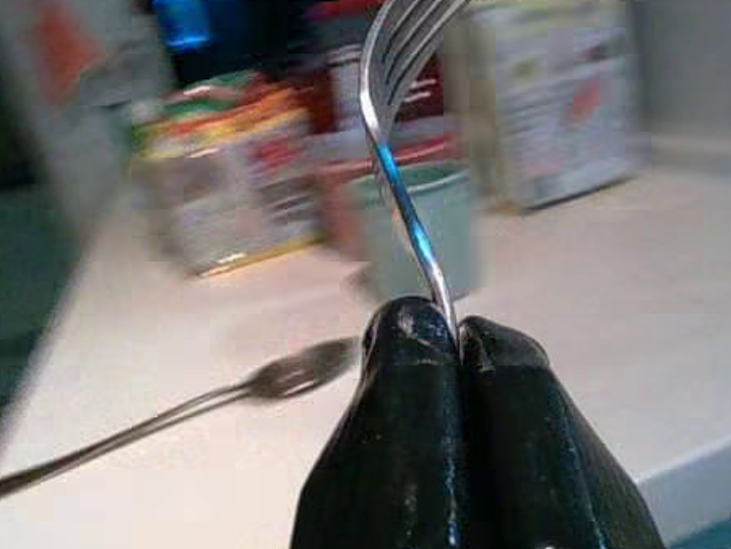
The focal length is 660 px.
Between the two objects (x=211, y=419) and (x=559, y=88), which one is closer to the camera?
(x=211, y=419)

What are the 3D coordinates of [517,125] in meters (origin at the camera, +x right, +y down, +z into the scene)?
(0.136, -0.132, 0.590)

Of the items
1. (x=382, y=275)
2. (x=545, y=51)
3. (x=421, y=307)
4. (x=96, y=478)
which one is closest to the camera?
(x=421, y=307)

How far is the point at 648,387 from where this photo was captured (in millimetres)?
302

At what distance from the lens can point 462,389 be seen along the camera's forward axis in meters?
0.077

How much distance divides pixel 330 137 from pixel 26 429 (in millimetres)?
367

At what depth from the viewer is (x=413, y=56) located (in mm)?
130

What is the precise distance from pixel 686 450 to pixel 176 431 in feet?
0.792

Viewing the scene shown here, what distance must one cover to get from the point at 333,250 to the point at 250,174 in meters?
0.103

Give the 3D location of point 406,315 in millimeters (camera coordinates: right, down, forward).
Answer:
(6, 6, 88)

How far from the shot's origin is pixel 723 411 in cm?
27.5

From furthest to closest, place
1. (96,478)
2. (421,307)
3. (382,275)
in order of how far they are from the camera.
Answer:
1. (382,275)
2. (96,478)
3. (421,307)

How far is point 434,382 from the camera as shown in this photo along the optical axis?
2.85 inches

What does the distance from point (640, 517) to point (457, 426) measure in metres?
0.020

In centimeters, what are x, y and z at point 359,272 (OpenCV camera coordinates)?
(-0.4, -0.2, 55.1)

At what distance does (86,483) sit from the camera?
0.312m

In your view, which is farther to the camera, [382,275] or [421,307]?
[382,275]

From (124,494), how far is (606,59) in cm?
54.4

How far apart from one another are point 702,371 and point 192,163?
17.80 inches

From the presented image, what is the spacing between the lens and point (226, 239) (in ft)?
2.042

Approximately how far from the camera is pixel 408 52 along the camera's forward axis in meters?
0.128

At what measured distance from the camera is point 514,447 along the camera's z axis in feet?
0.210

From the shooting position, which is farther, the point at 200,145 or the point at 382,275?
the point at 200,145
